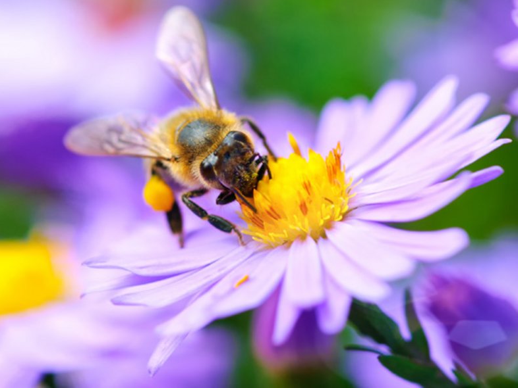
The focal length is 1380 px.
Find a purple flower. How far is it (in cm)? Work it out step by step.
Pixel: (327, 216)
Edge pixels: (113, 301), (508, 117)
Size in pixels = √((508 - 113)² + (301 - 117)²) = 436 px
Actual size ≈ 2.3 cm
Depth = focal length · actual size / size in pixels = 1380 · 2.3 / 436 = 7.3 cm
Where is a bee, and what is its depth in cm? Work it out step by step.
Pixel: (183, 135)
Edge pixels: (165, 14), (240, 241)
Size in pixels = √((240 - 165)² + (241 - 14)²) = 239 px
Actual size ≈ 1.4 cm
Depth = focal length · actual size / size in pixels = 1380 · 1.4 / 239 = 8.1 cm
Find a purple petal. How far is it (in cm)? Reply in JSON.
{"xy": [167, 259], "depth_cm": 7.6}
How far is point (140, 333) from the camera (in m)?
0.090
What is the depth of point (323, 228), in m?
0.075
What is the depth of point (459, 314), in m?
0.073
